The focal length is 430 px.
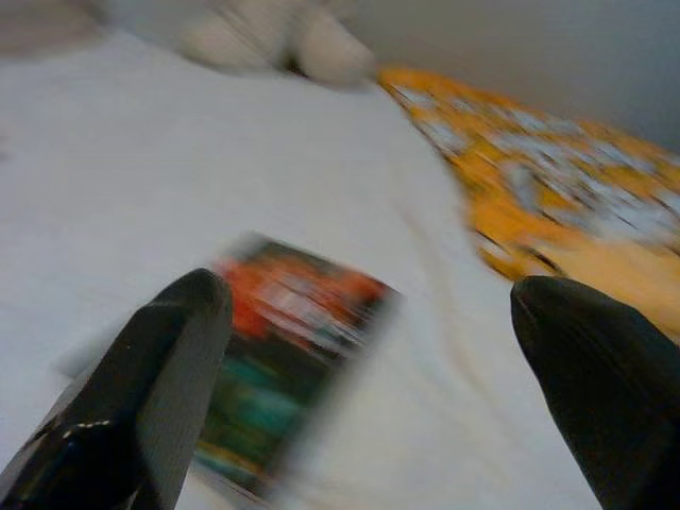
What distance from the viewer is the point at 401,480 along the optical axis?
24.6cm

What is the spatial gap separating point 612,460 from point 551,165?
816mm

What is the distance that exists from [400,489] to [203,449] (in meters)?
0.111

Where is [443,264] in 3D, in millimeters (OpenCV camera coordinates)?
(107, 13, 448)

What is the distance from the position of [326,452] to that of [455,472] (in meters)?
0.078

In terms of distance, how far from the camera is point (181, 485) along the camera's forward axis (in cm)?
7.6

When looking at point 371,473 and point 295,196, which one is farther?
point 295,196

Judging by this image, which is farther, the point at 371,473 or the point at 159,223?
the point at 159,223

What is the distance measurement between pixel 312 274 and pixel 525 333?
28.4 centimetres

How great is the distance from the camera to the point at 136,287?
0.329 metres

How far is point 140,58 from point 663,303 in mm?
1009

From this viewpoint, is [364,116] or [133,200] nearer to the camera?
[133,200]

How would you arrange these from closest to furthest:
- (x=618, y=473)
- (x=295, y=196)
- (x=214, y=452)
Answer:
1. (x=618, y=473)
2. (x=214, y=452)
3. (x=295, y=196)

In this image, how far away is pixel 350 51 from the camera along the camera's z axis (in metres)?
1.000

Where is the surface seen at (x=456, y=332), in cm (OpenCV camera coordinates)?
(9.6, 6.7, 35.7)

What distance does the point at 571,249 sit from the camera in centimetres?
46.1

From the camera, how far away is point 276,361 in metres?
0.287

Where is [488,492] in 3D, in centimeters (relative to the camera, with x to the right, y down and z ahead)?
(8.6, 13.9, 24.9)

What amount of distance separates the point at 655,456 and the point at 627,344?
0.016 metres

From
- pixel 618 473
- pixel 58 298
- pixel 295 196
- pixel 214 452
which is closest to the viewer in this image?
pixel 618 473

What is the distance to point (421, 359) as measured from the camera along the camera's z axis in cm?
32.1

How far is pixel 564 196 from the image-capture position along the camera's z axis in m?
0.653

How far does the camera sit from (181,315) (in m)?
0.075
